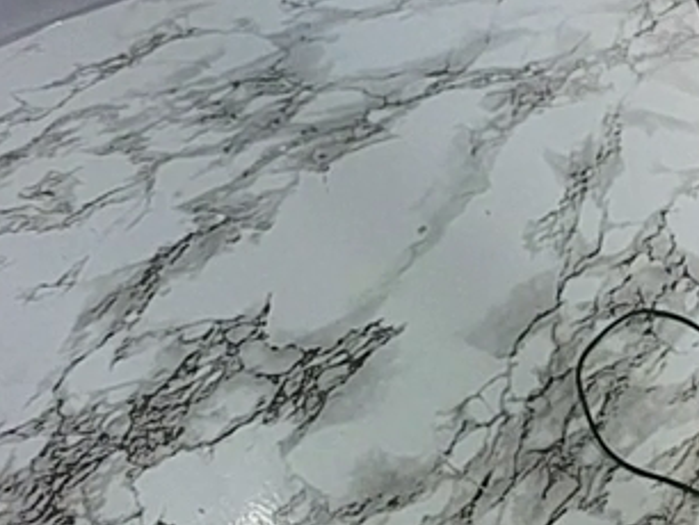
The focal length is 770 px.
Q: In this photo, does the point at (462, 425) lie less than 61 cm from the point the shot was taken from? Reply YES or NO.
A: YES
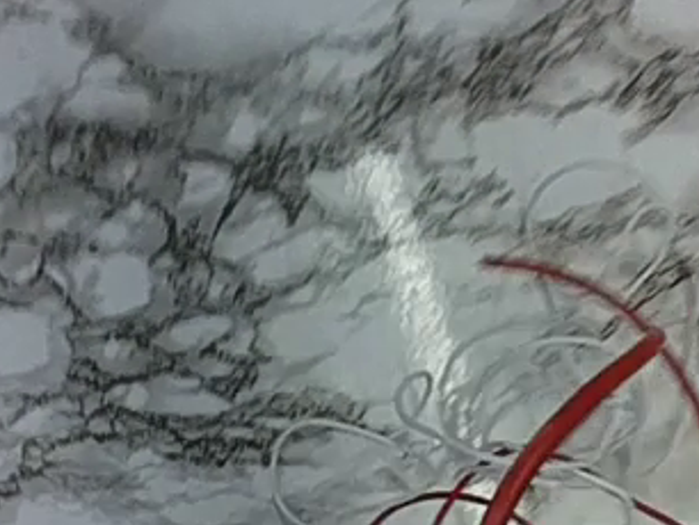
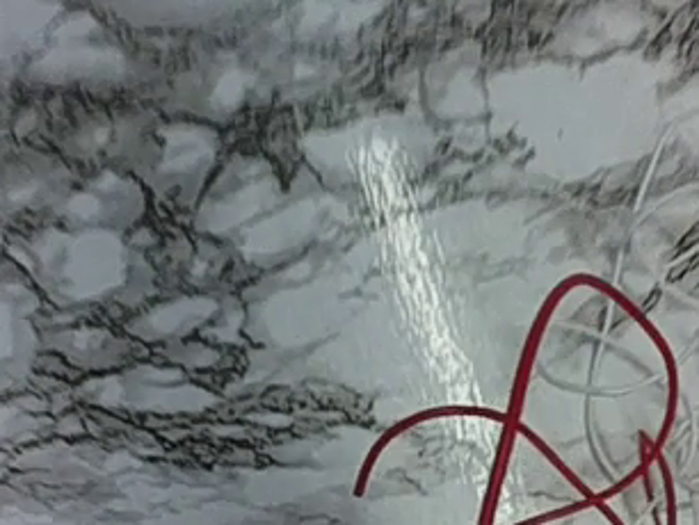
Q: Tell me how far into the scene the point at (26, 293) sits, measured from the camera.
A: approx. 22.0 cm
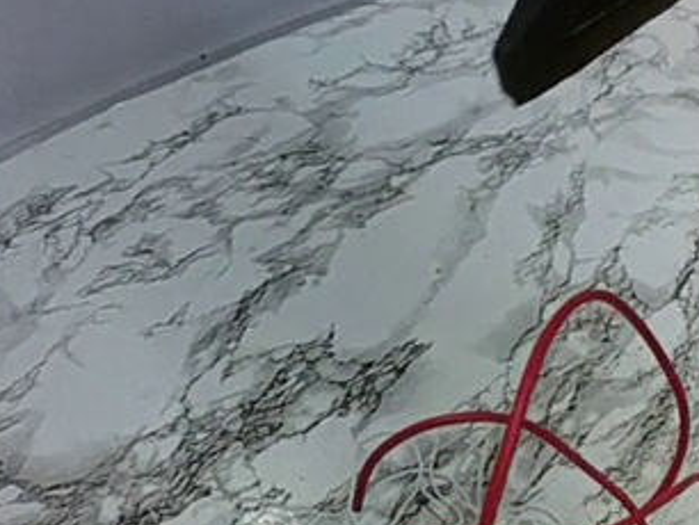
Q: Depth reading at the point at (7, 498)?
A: approx. 38.1 cm
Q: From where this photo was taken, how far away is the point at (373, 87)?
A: approx. 60.2 cm
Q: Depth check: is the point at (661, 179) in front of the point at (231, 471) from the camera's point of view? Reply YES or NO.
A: NO
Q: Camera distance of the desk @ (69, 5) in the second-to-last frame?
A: approx. 24.3 cm
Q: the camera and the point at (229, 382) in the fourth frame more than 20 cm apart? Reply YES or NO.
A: YES
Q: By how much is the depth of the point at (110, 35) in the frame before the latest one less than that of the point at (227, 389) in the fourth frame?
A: 18.7 cm
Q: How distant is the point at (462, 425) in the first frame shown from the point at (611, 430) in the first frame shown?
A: approx. 5.8 cm
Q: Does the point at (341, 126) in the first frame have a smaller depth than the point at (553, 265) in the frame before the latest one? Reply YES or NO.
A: NO
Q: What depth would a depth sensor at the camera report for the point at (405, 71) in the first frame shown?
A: approx. 43.1 cm
